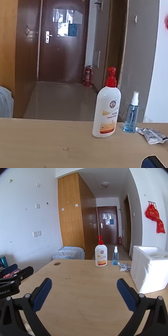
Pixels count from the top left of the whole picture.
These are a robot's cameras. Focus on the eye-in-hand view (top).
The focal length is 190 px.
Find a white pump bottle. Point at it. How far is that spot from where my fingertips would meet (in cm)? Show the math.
Where the fingertips would meet: at (60, 151), depth ≈ 13.1 cm
White pump bottle: at (107, 114), depth ≈ 50.0 cm
Ahead = object depth - fingertip depth = 50.0 - 13.1 = 36.9 cm
Right of the fingertips ≈ 12.5 cm
Down from the fingertips ≈ -0.2 cm
Total distance = sqrt(ahead^2 + right^2 + down^2) = sqrt(36.9^2 + 12.5^2 + (-0.2)^2) = 39.0 cm
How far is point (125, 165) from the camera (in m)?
0.405
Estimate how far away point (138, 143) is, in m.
0.501
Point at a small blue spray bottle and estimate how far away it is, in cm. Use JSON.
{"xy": [131, 114], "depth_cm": 54.8}
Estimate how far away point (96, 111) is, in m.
0.503
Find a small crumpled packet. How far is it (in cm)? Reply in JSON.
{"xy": [153, 135], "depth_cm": 52.0}
